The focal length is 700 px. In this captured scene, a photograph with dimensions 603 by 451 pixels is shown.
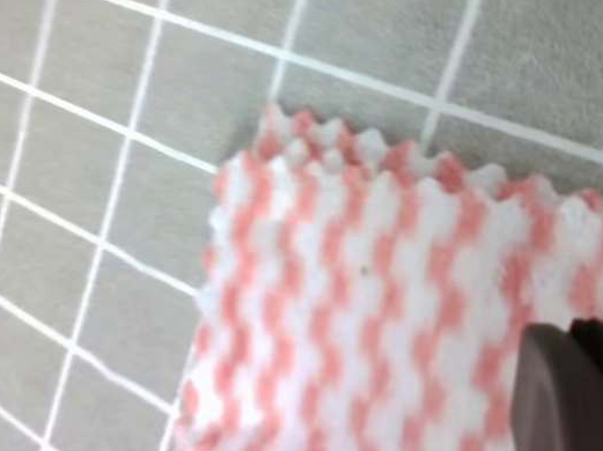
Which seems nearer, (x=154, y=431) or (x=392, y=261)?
(x=392, y=261)

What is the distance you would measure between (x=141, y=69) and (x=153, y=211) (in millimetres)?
45

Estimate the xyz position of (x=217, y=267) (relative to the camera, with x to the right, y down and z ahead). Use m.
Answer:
(-0.026, 0.013, 0.213)

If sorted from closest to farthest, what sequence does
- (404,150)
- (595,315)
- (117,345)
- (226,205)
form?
(595,315), (404,150), (226,205), (117,345)

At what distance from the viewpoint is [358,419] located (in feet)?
0.628

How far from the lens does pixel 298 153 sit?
0.645ft

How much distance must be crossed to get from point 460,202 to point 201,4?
3.92 inches

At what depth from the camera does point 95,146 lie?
236 millimetres

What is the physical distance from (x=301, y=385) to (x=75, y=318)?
3.55 inches

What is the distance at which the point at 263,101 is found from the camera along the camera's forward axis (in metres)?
0.203

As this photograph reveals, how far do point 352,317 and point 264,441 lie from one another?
4.8 cm

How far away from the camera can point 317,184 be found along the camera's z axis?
0.635ft

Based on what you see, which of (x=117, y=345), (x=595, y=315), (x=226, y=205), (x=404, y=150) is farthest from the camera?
(x=117, y=345)

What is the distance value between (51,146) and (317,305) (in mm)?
116

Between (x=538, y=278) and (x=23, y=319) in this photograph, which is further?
(x=23, y=319)

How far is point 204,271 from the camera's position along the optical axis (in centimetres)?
21.6

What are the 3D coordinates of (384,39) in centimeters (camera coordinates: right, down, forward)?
(2.2, -4.9, 18.5)

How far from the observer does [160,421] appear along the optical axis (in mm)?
226

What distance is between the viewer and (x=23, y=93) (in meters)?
0.252

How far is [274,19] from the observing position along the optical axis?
20.1cm

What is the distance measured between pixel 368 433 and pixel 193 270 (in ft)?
0.236

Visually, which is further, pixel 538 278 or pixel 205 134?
pixel 205 134

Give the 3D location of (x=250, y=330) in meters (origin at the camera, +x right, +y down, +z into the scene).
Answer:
(-0.015, 0.031, 0.207)
